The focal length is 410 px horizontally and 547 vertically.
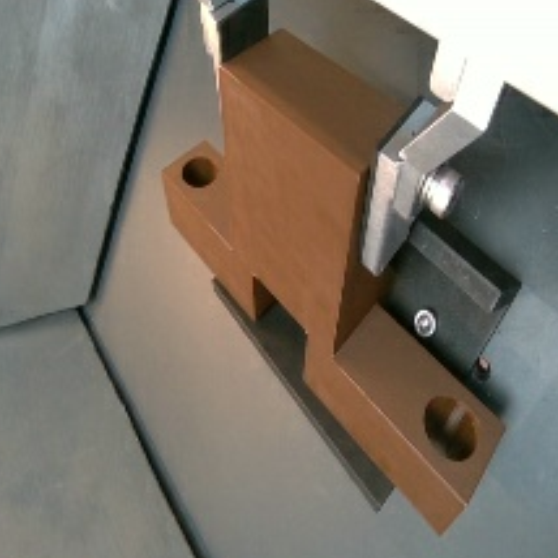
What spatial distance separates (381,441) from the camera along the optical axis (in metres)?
0.159

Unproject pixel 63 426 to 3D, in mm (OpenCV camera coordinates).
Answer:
(-176, 90, 336)

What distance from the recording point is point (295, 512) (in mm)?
240

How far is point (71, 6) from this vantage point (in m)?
0.289

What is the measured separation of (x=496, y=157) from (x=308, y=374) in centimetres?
10.7

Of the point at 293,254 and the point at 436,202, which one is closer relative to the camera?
the point at 436,202

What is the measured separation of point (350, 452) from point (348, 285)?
6.7 centimetres

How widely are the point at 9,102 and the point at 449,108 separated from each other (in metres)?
0.340

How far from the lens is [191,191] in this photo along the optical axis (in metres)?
0.206

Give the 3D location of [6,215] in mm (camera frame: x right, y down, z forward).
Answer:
(-229, -40, 341)

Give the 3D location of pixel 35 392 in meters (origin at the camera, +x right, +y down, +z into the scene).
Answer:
(-0.209, 0.073, 0.352)

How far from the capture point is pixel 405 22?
7.58 inches

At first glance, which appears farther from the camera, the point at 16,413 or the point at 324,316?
the point at 16,413

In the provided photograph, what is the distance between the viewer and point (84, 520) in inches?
11.91

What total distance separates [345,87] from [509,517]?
150mm

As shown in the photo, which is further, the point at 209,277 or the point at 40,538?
the point at 40,538

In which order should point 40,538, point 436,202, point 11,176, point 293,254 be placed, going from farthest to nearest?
point 11,176 > point 40,538 > point 293,254 > point 436,202

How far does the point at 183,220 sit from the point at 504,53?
17.7 cm

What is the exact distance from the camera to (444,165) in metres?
0.106

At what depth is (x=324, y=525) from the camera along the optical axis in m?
0.228

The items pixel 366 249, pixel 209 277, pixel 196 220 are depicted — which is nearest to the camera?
pixel 366 249

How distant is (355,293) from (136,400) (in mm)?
247

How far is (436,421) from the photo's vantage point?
17.1 centimetres
